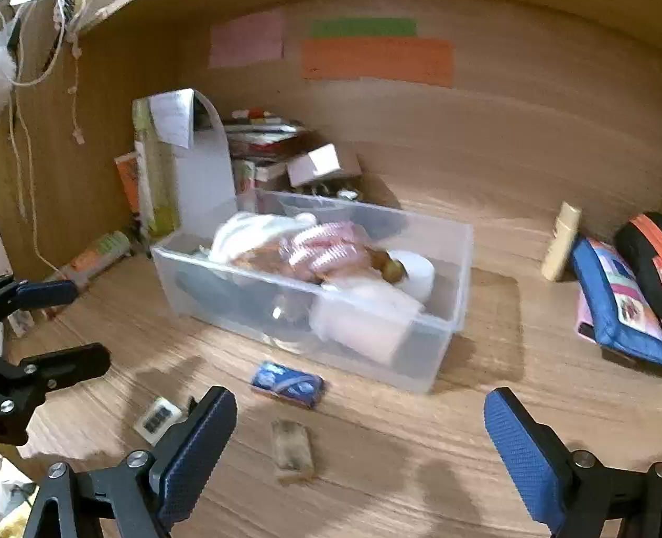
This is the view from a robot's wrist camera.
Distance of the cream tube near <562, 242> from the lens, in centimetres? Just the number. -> 31.2
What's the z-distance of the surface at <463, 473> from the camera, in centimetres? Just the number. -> 16.0
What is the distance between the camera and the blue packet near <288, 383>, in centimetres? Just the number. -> 22.3
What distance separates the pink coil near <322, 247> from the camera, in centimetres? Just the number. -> 22.3
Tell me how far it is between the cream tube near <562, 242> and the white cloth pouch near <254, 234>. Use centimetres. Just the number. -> 33.6
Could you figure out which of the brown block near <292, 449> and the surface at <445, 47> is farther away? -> surface at <445, 47>
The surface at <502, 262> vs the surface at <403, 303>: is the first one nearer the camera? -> No
